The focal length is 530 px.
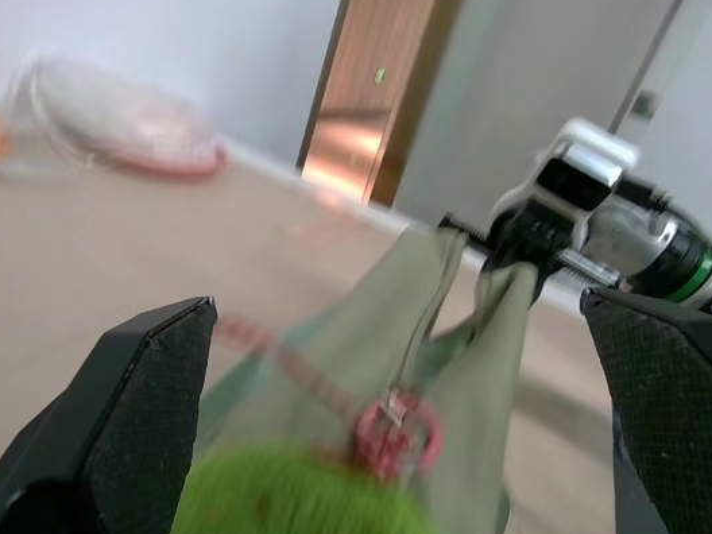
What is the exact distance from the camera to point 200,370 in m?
0.094

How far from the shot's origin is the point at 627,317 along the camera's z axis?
8.8 centimetres

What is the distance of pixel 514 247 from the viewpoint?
0.348 m

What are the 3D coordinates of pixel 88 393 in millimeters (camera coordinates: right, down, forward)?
(-33, 16, 64)

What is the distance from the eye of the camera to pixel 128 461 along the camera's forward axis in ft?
0.210

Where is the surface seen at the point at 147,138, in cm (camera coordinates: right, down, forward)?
(-25.3, -15.7, 65.0)

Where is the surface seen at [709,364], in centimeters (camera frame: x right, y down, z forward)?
(4.5, 1.2, 6.7)

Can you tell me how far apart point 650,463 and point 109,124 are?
0.663 m

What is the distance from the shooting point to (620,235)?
0.374m

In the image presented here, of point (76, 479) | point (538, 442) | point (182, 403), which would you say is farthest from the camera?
point (538, 442)

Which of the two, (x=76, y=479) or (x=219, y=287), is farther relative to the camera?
(x=219, y=287)

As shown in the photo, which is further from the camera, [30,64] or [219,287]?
[30,64]

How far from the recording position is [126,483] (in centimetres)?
6.3

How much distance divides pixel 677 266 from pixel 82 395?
0.409 meters

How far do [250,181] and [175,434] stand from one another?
2.417 feet

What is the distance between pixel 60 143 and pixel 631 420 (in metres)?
0.674

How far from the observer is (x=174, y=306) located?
9.7cm

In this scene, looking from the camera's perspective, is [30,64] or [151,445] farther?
[30,64]

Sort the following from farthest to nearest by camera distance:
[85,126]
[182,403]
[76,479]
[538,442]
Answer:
[85,126]
[538,442]
[182,403]
[76,479]

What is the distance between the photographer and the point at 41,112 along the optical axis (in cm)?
60.6

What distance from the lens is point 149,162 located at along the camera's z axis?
657 millimetres
